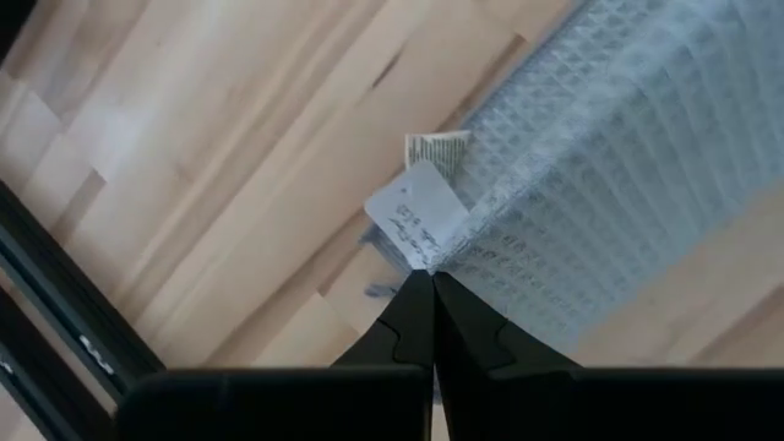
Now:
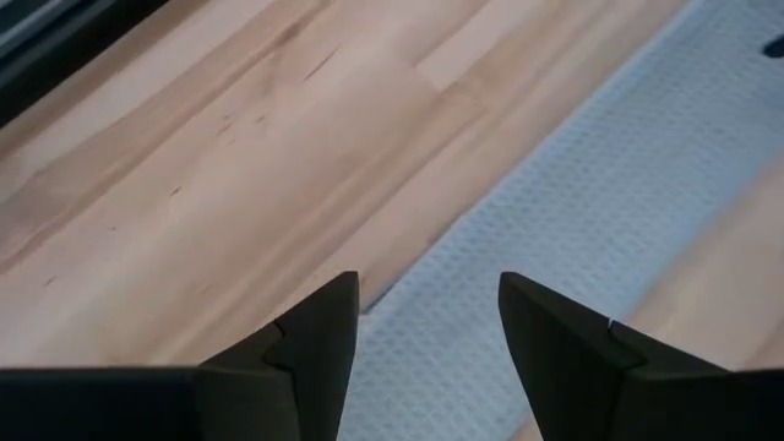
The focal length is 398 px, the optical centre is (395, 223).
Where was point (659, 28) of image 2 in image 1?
out of view
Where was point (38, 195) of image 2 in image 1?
[96, 24]
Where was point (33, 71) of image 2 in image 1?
out of view
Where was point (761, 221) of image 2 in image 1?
out of view
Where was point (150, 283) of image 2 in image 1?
[194, 92]
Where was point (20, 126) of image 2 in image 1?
out of view
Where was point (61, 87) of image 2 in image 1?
out of view
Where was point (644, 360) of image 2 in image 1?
on the gripper
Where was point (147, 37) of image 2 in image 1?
out of view
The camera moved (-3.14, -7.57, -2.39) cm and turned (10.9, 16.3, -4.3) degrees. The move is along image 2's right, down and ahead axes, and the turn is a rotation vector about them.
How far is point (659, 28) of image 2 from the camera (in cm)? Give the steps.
Same point in image 1: out of view, so can't triangulate
Estimated depth: about 24.9 cm
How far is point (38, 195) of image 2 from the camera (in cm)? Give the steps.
Same point in image 1: (96, 24)
Lens distortion: small
Without the rotation = (96, 24) rotated by (-10.9, -16.3, 4.3) degrees = (-72, 38)
Parallax in y = 38 - 195 = -157 px
Pixels from centre = 38 - 223 = -185 px
Depth = (focal length * move down - pixels from centre * move ahead) / parallax = (398 * (-7.57) - (-185) * (-2.39)) / (-157) = (-3012.86 - 442.15) / (-157) = -3455.01 / (-157) = 22.0 cm
